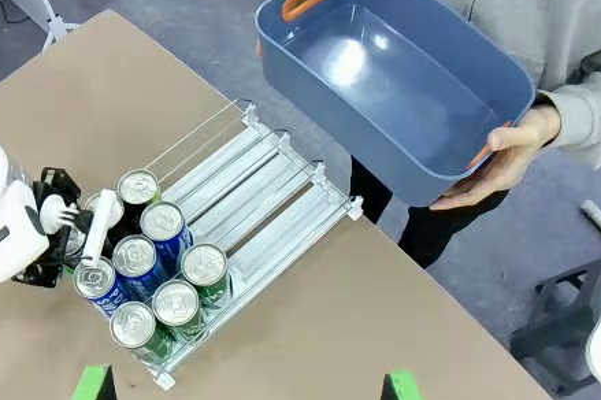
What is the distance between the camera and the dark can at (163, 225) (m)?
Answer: 0.569
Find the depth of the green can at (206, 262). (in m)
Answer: 0.549
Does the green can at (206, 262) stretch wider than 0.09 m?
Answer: no
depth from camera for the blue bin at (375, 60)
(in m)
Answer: 0.581
